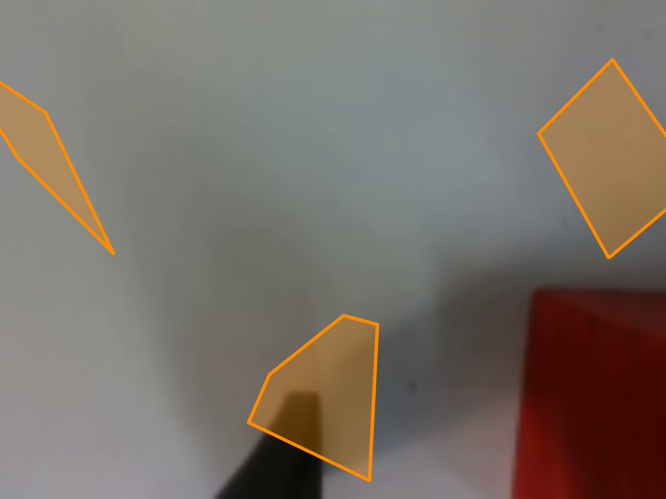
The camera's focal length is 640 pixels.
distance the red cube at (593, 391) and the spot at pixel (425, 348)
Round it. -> Roughly 3 centimetres
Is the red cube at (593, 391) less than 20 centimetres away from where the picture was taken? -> Yes
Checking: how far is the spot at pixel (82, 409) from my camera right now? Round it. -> Roughly 12 centimetres
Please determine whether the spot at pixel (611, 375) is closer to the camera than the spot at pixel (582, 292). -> Yes
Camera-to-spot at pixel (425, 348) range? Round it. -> Roughly 13 centimetres
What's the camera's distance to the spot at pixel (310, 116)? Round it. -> Roughly 12 centimetres
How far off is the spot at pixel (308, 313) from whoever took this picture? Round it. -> Roughly 12 centimetres
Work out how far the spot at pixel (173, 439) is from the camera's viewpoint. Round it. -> Roughly 12 centimetres
